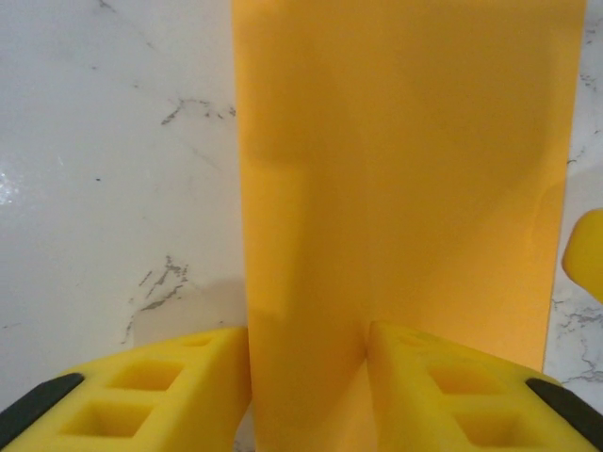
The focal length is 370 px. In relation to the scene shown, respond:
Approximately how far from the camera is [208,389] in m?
0.067

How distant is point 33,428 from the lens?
0.166ft

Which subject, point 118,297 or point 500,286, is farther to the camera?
point 500,286

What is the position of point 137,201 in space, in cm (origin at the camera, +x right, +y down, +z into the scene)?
(-3.4, -0.5, 7.7)

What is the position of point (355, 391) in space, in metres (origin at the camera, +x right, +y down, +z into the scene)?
(0.014, 0.043, 0.095)

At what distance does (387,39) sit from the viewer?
81mm

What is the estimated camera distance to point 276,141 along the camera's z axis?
0.077 m

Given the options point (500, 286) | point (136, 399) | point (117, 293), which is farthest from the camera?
point (500, 286)

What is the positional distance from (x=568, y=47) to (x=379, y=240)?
70mm

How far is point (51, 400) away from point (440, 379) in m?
0.067

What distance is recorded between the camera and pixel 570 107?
0.320ft

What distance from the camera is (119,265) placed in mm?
78

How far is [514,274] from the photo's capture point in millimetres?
104

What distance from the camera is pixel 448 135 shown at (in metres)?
0.089

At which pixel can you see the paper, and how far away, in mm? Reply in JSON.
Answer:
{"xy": [404, 187], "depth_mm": 89}

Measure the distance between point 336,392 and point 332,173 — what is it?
0.054 m

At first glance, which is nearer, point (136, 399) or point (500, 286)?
point (136, 399)
